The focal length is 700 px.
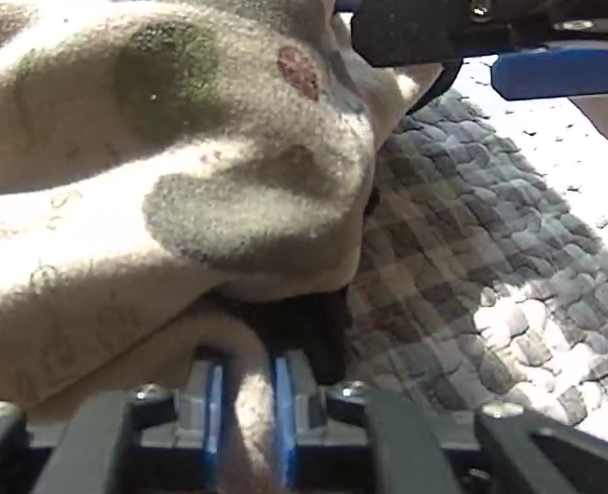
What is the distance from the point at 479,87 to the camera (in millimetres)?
418

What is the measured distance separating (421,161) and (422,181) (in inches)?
0.60

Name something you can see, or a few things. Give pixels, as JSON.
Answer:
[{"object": "soft cream shirt", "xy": [106, 136]}]

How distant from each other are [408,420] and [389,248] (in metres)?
0.199

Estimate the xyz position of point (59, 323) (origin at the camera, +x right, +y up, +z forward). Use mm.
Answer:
(-47, -15, 128)

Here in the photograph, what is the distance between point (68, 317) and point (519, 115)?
353 millimetres

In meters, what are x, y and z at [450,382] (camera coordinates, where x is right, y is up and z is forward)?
(0.056, -0.052, 0.258)

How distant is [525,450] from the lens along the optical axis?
8.4 centimetres

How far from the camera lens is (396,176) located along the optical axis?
1.067 ft

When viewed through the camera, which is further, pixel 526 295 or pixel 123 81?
pixel 526 295

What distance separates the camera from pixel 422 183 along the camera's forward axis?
0.329 metres

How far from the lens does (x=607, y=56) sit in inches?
8.46

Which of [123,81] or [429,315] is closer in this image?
[123,81]

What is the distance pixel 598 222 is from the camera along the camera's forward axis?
14.68 inches

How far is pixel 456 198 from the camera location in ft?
1.091

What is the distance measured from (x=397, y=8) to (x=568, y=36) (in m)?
0.045

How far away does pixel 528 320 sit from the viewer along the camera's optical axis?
29.7cm
